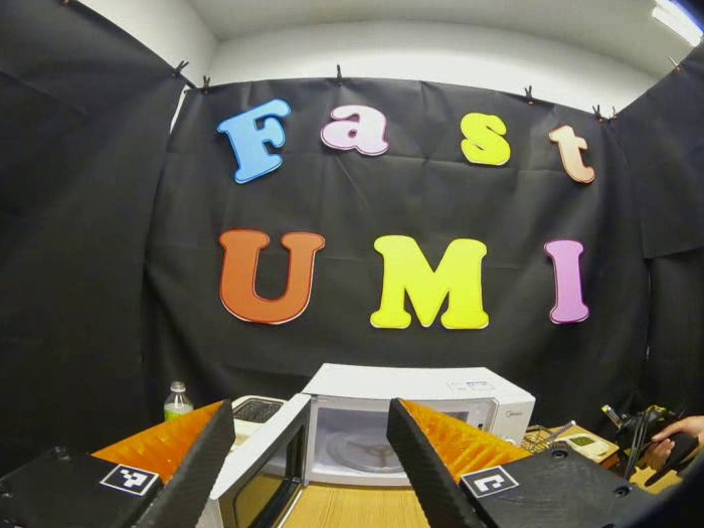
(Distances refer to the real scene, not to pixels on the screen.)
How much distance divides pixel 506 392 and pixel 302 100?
3.856 feet

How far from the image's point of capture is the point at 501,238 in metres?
0.93

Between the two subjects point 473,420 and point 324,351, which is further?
point 324,351

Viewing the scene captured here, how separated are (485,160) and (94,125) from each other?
4.140 feet

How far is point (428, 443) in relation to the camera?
10.5 centimetres

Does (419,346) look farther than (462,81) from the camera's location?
No

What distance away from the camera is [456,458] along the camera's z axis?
91mm

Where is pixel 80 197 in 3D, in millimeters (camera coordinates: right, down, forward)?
(-729, -207, 625)

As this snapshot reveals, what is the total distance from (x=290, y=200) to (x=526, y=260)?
0.77 m

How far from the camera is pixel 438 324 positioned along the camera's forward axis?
88.0cm

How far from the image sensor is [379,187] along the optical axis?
964 millimetres

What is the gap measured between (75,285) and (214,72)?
173.7cm

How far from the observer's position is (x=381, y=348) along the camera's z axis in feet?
2.83

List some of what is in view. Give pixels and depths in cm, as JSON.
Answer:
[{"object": "microwave", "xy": [406, 384], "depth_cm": 58.3}]

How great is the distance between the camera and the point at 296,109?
40.07 inches

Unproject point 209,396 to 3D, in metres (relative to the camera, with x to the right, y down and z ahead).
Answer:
(-0.412, 0.450, 0.809)

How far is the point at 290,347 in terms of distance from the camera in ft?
2.79

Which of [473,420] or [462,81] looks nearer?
[473,420]
